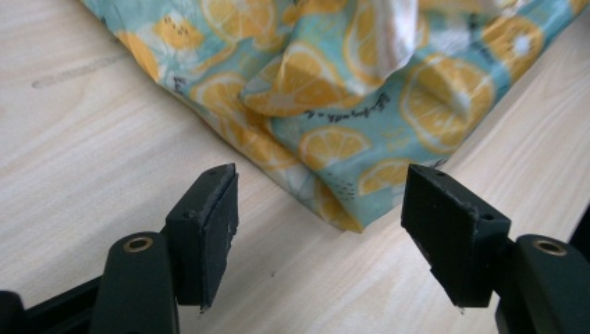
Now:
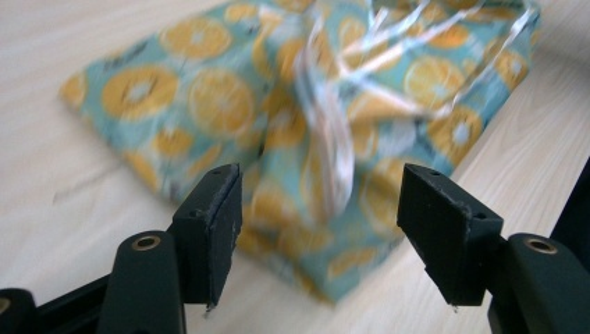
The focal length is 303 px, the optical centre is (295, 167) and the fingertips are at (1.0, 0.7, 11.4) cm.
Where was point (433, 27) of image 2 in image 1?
out of view
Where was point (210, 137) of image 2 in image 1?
[224, 38]
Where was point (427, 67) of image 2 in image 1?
out of view
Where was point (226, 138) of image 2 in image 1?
[242, 40]
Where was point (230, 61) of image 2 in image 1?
out of view
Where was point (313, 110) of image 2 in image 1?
out of view
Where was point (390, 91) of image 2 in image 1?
out of view
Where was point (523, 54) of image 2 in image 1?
out of view
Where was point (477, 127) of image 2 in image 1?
[538, 45]
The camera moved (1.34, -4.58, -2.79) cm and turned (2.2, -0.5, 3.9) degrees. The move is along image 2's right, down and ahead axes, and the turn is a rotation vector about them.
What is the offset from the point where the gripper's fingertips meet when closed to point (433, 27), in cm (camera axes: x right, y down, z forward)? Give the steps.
Match in image 1: out of view, so can't triangulate
Depth by eye ≈ 22.7 cm
Right of the camera ≈ 10.5 cm
Down from the camera ≈ -10.6 cm
From the fingertips = (right, down, depth) - fingertips = (10.5, -10.6, 22.7) - (1.0, 0.7, 11.4) = (9.5, -11.3, 11.3) cm
Between the fingers? no
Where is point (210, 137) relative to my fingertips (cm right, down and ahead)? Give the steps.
Match in image 1: (224, 38)
Lens distortion: small
Corrected for the turn = (224, 38) rotated by (-2.2, 0.5, -3.9) degrees = (220, 57)
Disparity in y = 57 - 137 = -80 px
Pixels from centre = 57 - 167 = -110 px
Depth = (focal length * move down - pixels from centre * move ahead) / disparity = (303 * (-4.58) - (-110) * (-2.79)) / (-80) = (-1387.74 - 306.9) / (-80) = -1694.64 / (-80) = 21.2 cm
Right of the camera = (x - centre x) * depth / focal length = (210 - 295) * 21.2 / 303 = -5.9 cm
Down from the camera = (y - centre y) * depth / focal length = (137 - 167) * 21.2 / 303 = -2.1 cm
From the fingertips = (right, down, depth) - fingertips = (-5.9, -2.1, 21.2) - (1.0, 0.7, 11.4) = (-6.9, -2.8, 9.8) cm
Between the fingers? no
